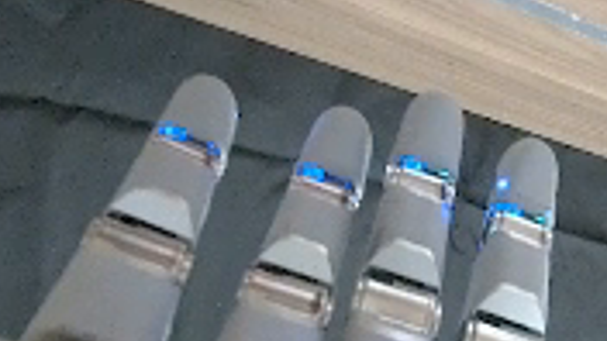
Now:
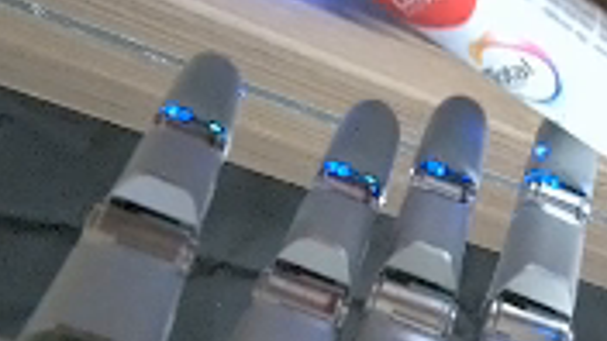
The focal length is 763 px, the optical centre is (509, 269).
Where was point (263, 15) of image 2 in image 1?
out of view
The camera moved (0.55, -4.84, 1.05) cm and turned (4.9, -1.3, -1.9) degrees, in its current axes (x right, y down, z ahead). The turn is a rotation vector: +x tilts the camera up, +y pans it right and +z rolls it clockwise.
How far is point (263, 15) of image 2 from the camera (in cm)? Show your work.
Match in image 1: out of view, so can't triangulate
Depth ≈ 20.4 cm
